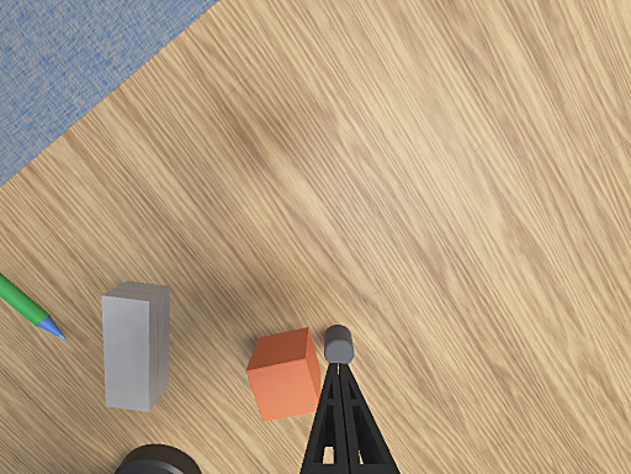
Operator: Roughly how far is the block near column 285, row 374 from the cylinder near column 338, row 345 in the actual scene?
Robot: 2 inches
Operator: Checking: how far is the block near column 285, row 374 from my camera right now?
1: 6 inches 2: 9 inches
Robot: 2
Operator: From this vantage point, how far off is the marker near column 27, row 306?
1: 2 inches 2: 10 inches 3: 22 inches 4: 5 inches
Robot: 2
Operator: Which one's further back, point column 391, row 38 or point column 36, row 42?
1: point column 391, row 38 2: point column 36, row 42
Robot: 2
